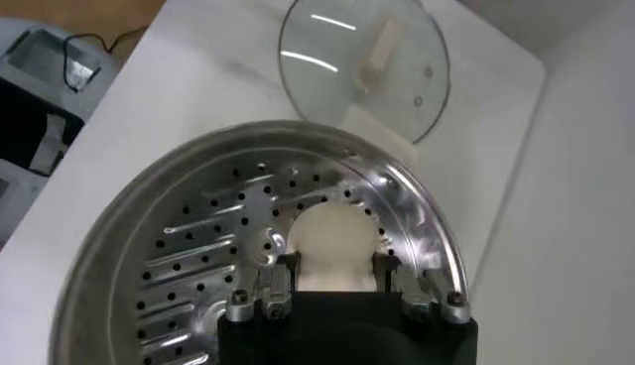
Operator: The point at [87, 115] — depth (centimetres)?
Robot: 84.6cm
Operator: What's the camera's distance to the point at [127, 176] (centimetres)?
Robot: 41.5cm
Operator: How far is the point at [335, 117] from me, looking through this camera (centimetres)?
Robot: 48.5cm
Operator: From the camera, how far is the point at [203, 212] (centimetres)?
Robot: 29.3cm
